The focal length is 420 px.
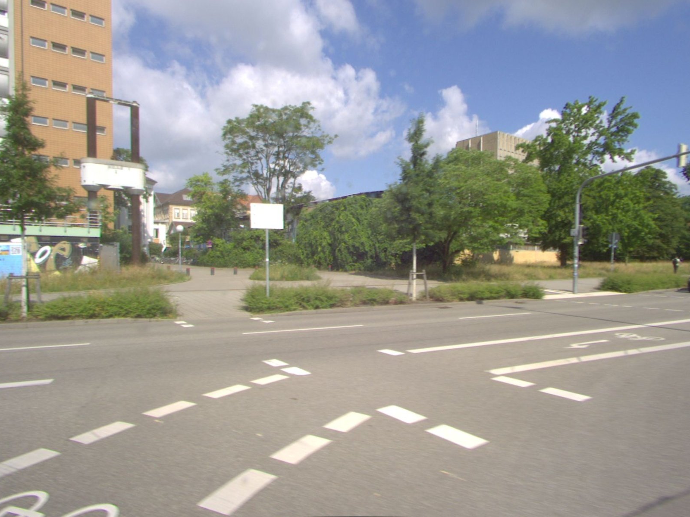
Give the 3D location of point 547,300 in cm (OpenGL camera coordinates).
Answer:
(861, -171, -1781)

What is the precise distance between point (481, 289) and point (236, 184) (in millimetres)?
35377

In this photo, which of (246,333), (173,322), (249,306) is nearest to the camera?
(246,333)

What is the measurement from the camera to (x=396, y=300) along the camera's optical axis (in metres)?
15.8

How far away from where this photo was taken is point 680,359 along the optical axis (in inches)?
262

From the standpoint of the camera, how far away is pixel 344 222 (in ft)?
111

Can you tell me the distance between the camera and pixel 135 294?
12062mm

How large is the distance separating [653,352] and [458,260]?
27297 millimetres

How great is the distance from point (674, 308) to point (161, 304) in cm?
1680

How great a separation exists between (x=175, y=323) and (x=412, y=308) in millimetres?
7795

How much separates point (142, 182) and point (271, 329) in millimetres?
22001

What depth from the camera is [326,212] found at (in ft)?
122

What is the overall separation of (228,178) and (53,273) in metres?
33.8

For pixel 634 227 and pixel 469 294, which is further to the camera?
pixel 634 227

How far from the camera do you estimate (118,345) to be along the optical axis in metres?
8.20

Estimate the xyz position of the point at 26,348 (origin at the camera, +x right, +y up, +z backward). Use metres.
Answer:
(-5.84, -1.60, -7.89)

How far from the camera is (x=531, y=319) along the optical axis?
11.9m

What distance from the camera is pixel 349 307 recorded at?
47.0 ft

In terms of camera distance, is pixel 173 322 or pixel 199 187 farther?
pixel 199 187

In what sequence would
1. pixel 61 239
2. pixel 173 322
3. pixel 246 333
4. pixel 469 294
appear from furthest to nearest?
pixel 61 239, pixel 469 294, pixel 173 322, pixel 246 333

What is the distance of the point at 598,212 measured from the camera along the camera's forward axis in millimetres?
37033

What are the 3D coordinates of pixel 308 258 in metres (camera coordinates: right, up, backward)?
(-3.26, 0.03, -38.68)

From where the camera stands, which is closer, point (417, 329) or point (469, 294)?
point (417, 329)
